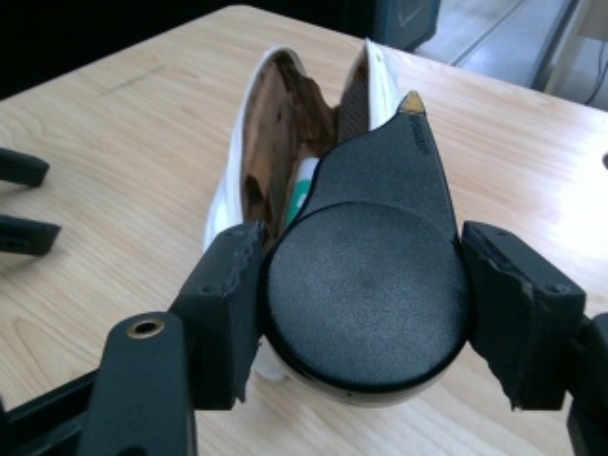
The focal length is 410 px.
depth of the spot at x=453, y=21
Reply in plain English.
Looking through the camera, the spot at x=453, y=21 is about 209.6 centimetres away.
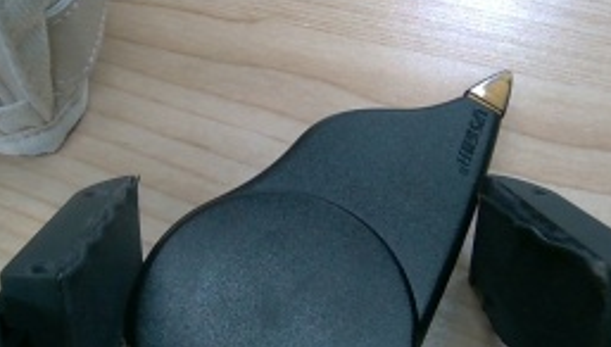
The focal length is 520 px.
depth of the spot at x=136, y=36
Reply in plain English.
Looking through the camera, the spot at x=136, y=36 is about 13.9 centimetres away.
